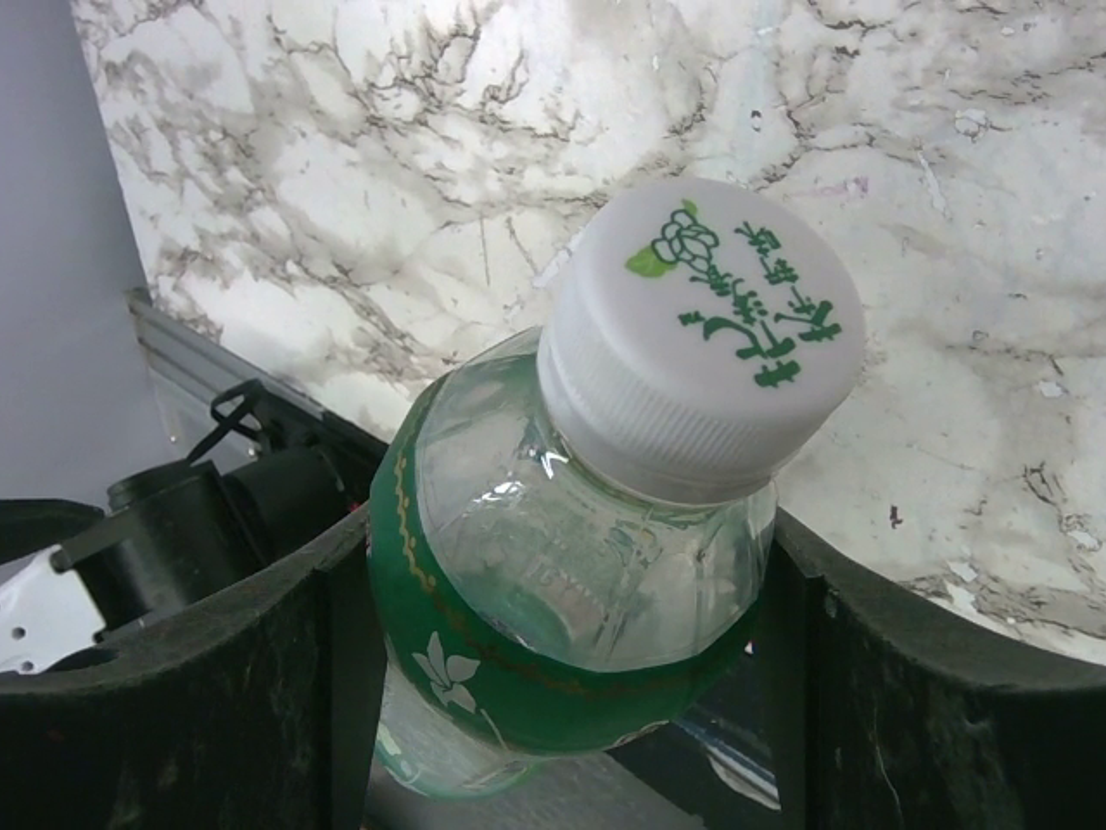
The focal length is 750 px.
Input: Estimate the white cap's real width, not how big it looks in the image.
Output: 3.2 cm.
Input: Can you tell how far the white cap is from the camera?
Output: 7.9 cm.
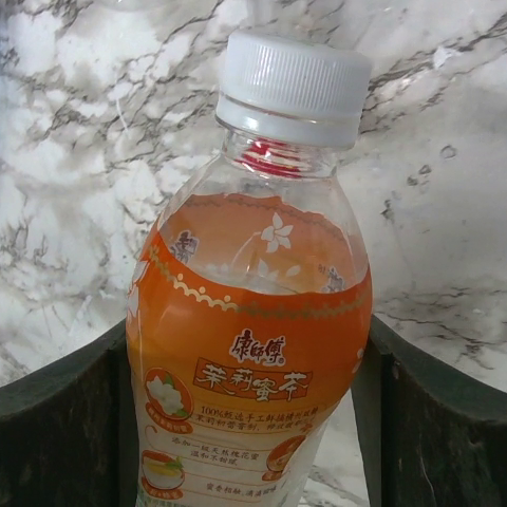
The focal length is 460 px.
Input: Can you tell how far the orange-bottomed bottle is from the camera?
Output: 8.9 cm.
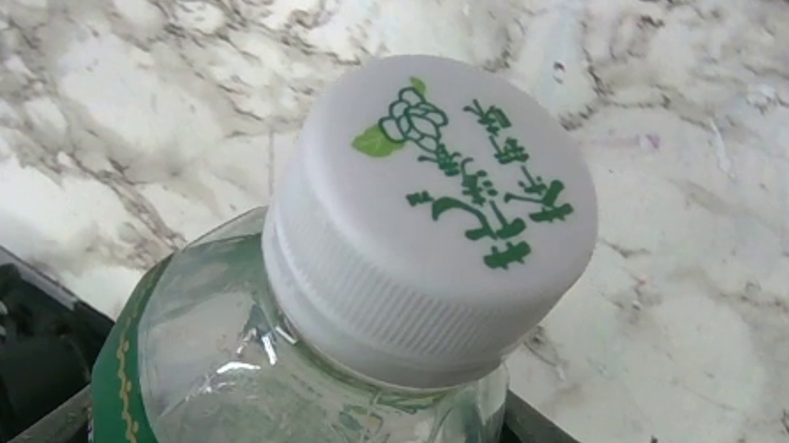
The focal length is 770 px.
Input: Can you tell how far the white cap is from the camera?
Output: 7.9 cm.
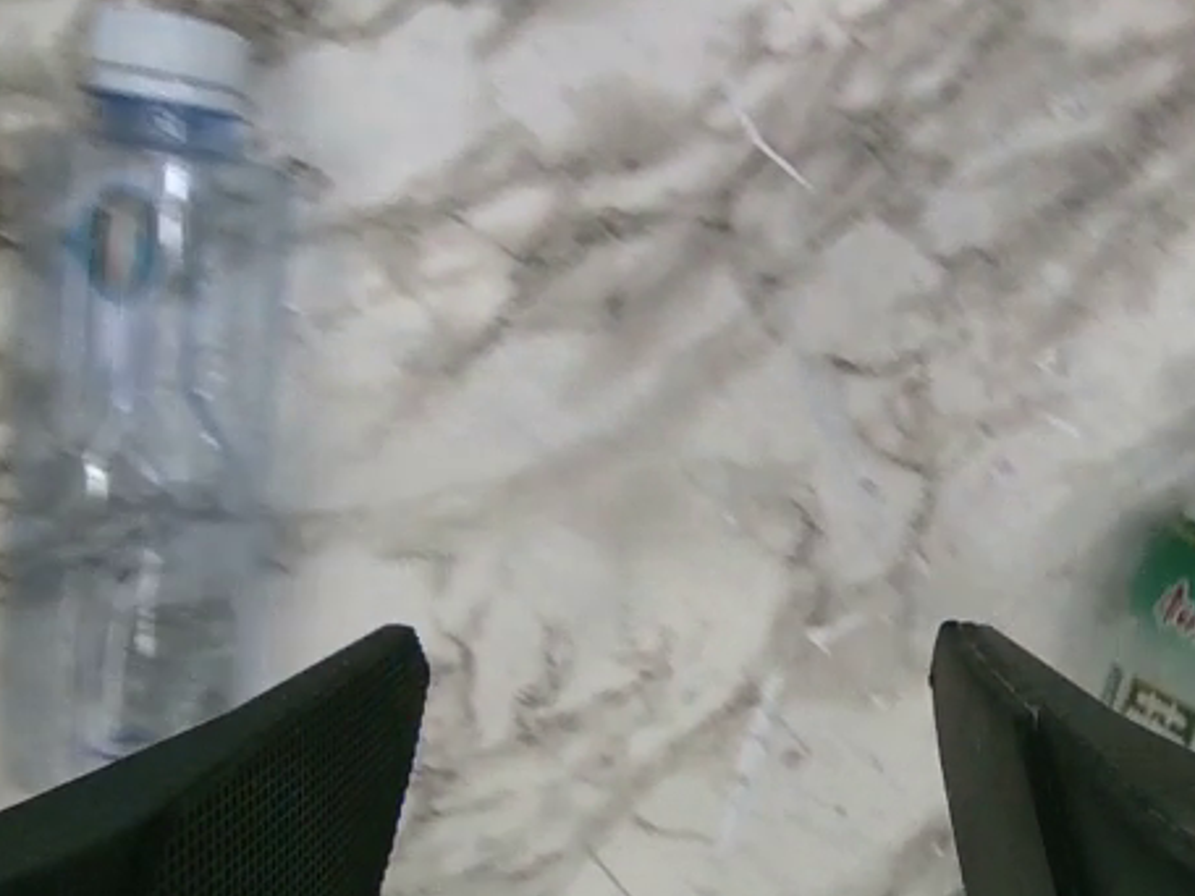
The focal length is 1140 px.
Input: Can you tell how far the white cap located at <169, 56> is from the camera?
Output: 24.1 cm.
